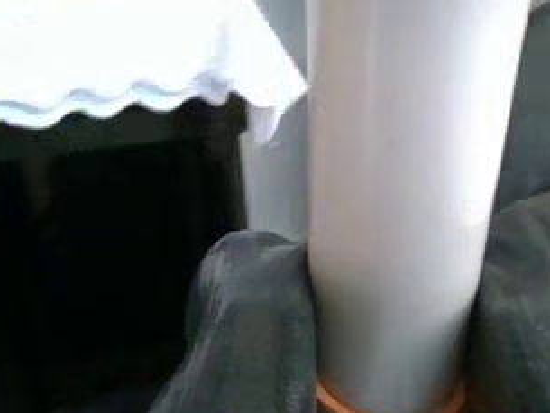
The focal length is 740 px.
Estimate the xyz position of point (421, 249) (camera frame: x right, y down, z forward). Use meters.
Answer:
(0.015, 0.004, 0.075)

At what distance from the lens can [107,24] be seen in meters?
0.695

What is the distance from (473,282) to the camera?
0.081 meters

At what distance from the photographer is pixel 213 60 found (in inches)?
28.01

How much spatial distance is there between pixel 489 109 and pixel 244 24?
65.4 cm

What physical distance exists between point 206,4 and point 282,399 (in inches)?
26.41

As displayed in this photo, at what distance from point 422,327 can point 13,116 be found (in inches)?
26.92

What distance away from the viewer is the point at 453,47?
0.215 ft

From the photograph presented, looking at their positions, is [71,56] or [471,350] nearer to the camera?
[471,350]

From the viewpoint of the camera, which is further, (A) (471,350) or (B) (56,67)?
(B) (56,67)

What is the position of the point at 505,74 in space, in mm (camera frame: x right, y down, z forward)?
(22, -13, 70)

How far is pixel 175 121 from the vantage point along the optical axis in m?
0.733

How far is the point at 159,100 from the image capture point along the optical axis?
72.0 centimetres

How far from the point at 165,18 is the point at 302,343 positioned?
0.661 m

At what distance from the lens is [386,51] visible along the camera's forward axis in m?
0.067

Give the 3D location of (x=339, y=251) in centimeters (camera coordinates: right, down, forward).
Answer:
(0.7, 0.5, 7.9)

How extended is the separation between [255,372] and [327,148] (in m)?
0.024

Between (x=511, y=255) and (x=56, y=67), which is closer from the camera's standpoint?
(x=511, y=255)

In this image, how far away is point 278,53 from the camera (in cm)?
74.0

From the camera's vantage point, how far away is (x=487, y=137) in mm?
72
